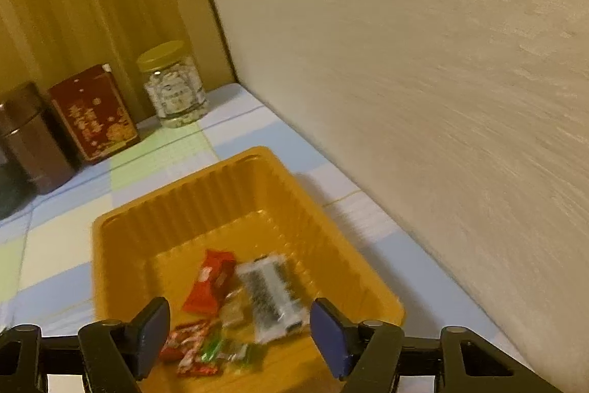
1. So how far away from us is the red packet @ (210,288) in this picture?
340 mm
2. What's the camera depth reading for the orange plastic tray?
437 mm
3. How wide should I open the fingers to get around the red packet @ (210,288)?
31 mm
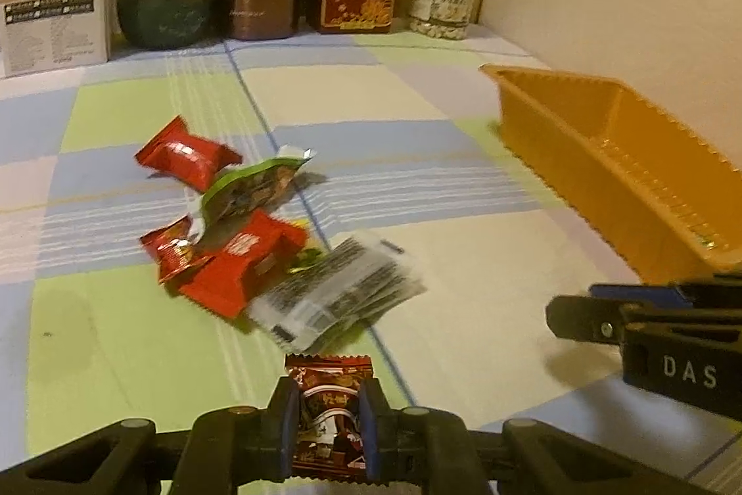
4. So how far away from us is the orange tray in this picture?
282 mm
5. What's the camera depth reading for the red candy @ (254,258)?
244 mm
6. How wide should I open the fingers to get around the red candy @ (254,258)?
31 mm
